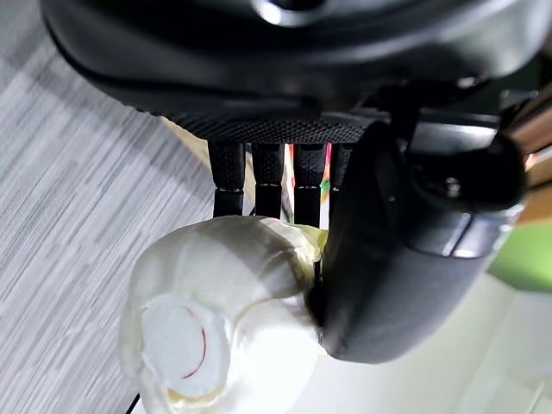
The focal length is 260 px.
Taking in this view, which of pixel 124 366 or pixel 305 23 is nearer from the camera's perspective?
pixel 305 23

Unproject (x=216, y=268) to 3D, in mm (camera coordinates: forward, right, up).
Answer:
(82, -23, -16)

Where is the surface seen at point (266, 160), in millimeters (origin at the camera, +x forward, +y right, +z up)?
(145, -12, 31)

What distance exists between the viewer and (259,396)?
0.253 feet

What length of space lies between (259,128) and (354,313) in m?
0.059

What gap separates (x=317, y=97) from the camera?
2.14 inches

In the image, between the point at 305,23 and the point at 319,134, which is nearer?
the point at 305,23

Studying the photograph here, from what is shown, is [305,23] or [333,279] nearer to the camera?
[305,23]

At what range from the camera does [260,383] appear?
77mm

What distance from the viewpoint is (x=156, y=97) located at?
0.191ft

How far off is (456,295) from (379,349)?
0.028m

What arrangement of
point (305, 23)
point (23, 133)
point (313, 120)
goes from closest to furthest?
point (305, 23) < point (313, 120) < point (23, 133)

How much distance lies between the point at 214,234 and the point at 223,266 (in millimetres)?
12

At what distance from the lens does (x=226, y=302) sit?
7.8 cm

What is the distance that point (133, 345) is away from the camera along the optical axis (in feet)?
0.281

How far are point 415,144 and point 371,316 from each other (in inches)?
1.56

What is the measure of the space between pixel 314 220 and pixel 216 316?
9.3 centimetres

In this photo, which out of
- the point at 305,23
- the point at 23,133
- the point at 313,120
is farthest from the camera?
the point at 23,133

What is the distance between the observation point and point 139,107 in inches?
2.47

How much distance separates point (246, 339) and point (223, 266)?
2.2cm

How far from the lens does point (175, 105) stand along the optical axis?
61mm

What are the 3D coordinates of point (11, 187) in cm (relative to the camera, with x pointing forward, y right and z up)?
(69.0, -74.3, 7.9)

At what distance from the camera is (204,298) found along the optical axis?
0.260 ft
